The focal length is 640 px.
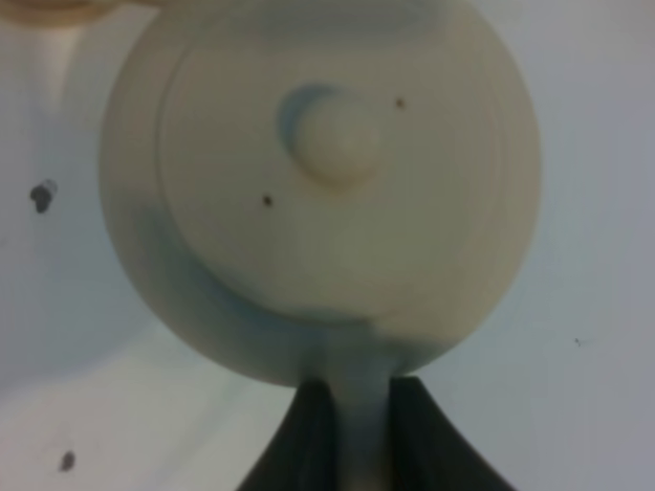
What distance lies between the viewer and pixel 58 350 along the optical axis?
0.209 m

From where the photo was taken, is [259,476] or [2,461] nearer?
[259,476]

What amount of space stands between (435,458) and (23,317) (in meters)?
0.153

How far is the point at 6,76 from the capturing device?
0.168 meters

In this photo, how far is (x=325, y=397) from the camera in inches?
4.22

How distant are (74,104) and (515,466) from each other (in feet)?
0.845

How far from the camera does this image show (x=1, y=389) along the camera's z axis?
0.201 m

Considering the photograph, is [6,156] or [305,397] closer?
[305,397]

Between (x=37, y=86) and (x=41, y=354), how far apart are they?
8.4 centimetres

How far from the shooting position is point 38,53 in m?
0.173

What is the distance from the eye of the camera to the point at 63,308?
206 millimetres

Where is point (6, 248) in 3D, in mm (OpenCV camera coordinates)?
(-91, 1, 184)

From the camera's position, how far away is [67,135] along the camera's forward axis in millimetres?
188

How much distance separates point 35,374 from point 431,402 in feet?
0.502

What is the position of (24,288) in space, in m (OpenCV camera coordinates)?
(-0.090, 0.013, 0.193)

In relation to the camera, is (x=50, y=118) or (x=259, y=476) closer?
(x=259, y=476)

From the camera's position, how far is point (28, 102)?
17.5cm
